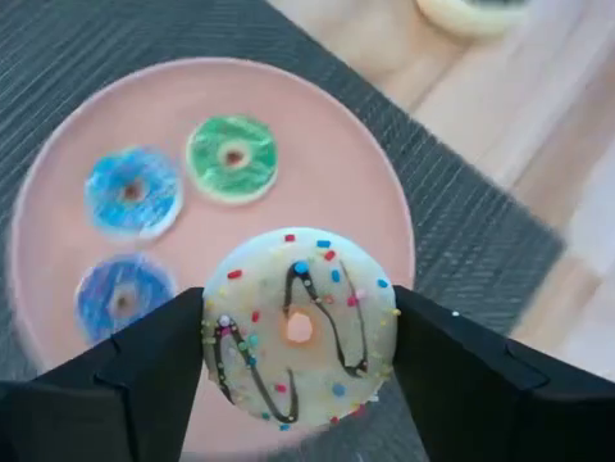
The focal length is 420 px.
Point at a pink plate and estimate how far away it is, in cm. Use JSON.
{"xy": [336, 193], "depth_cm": 23.3}
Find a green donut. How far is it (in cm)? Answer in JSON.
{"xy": [229, 149], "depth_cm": 21.7}
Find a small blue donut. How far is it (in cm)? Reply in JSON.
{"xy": [133, 196], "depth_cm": 20.7}
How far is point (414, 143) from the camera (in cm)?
25.5
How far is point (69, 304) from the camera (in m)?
0.20
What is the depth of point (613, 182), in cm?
26.8
